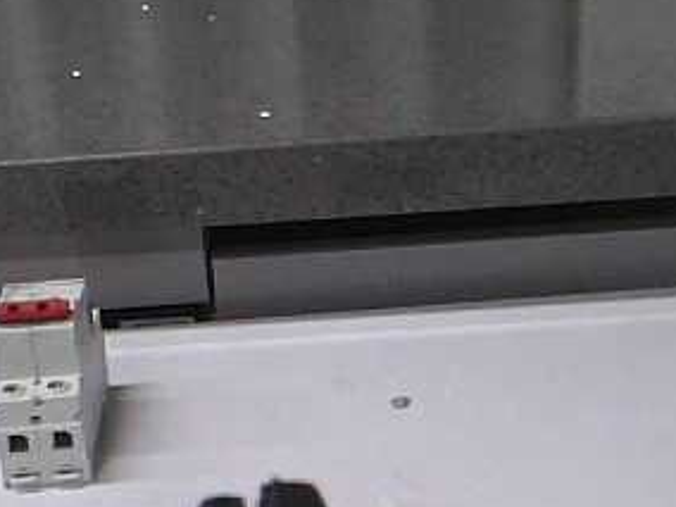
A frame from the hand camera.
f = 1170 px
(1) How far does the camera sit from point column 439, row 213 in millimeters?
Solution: 599 millimetres
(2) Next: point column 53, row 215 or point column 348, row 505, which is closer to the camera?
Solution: point column 348, row 505
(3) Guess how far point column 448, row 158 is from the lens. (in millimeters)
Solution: 554 millimetres
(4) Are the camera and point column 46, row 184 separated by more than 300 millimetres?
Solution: yes
